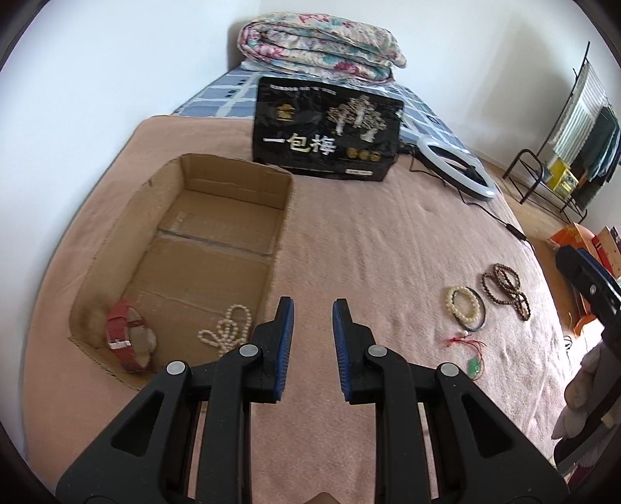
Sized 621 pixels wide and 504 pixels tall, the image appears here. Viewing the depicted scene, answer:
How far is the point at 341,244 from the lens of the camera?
307 millimetres

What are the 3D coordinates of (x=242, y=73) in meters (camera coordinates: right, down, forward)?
(-0.295, -0.736, 0.802)

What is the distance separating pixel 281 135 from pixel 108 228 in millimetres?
291

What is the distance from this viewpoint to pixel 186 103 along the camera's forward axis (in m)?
0.547

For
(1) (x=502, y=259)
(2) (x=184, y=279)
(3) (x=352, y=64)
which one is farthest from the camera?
(3) (x=352, y=64)

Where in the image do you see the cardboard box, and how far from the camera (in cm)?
(217,167), 28.0 cm

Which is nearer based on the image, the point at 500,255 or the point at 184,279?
the point at 184,279

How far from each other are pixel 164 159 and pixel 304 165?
250 mm

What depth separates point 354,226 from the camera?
331 millimetres

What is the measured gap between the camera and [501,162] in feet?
5.237

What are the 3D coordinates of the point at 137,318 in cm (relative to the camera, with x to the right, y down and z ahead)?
(-16.4, 7.0, 17.4)

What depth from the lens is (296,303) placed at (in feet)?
0.811

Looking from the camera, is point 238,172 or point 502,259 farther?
point 502,259

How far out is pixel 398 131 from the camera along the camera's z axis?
0.348 meters

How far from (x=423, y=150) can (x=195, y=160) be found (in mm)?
485

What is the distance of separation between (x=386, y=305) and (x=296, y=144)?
0.263 m

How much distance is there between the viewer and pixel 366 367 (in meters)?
0.072

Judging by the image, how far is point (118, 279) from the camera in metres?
0.192
